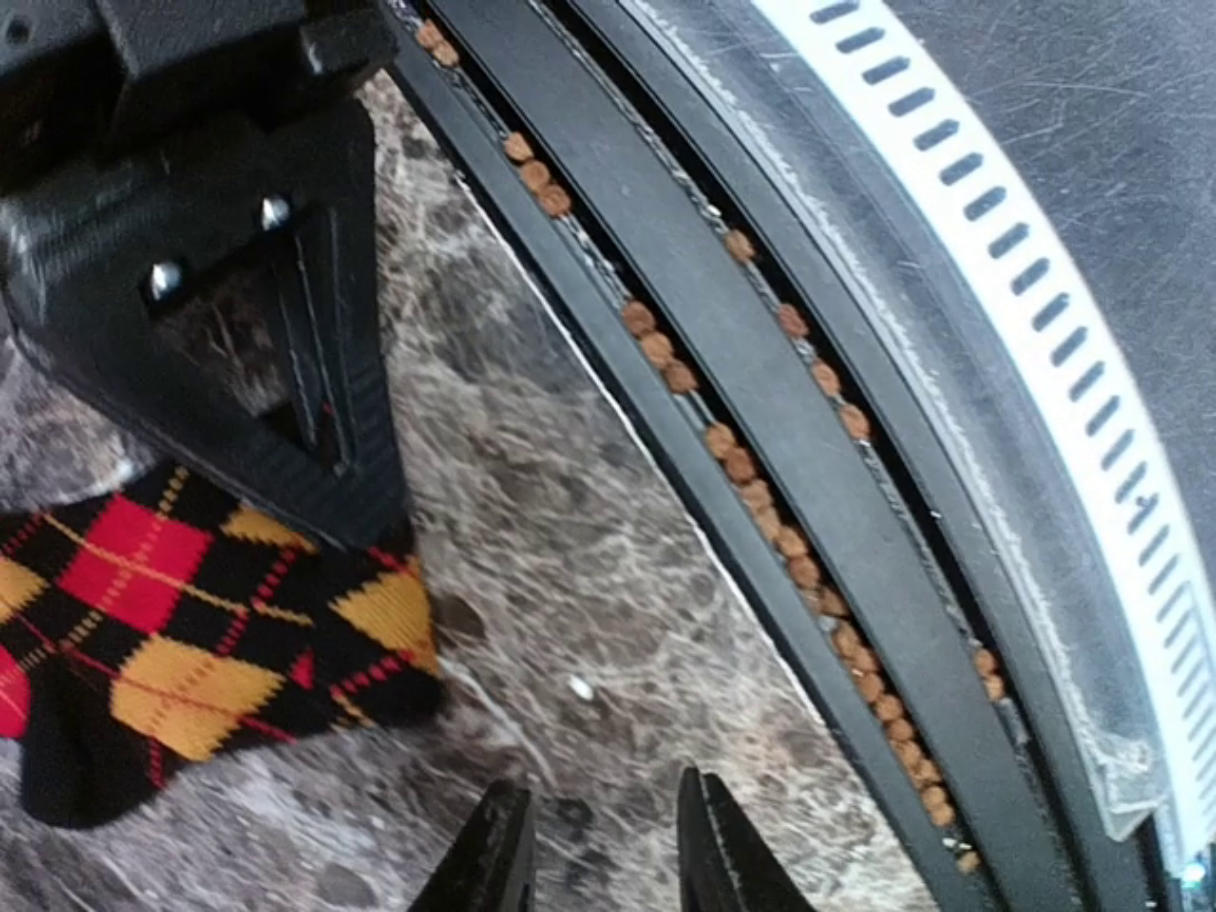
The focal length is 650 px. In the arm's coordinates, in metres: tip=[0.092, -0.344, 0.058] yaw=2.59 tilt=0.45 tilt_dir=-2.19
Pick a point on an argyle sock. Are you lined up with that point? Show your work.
Argyle sock: at (179, 631)
Going straight down, the gripper lands at: (600, 706)
Error right in the image ≈ -0.100 m
Error up in the image ≈ 0.016 m
Image right, in the arm's axes = (cos(yaw), sin(yaw)) = (cos(2.59), sin(2.59)) = (-0.852, 0.524)
Image up, in the arm's axes = (-sin(yaw), cos(yaw)) = (-0.524, -0.852)
Move = error right × image right + error up × image up = -0.100 × (-0.852, 0.524) + 0.016 × (-0.524, -0.852) = (0.077, -0.066) m
New position = tip + move = (0.092, -0.344) + (0.077, -0.066) = (0.169, -0.410) m
Distance to move = √(0.077² + (-0.066)²) = 0.101 m
Lined up (within 0.02 m)? 0.101 ≥ 0.02, so no
